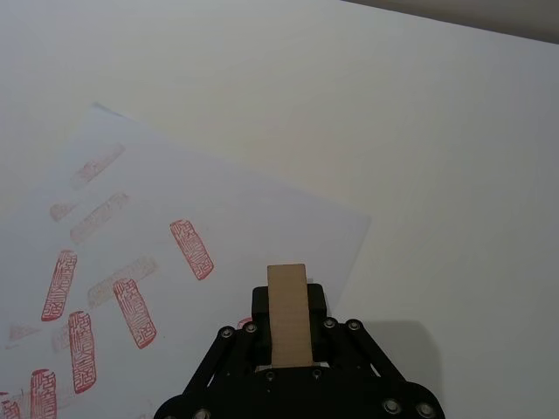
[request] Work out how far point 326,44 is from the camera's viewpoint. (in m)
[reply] around 0.249 m
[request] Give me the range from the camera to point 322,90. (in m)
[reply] around 0.232 m
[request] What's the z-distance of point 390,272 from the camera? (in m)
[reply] around 0.183 m
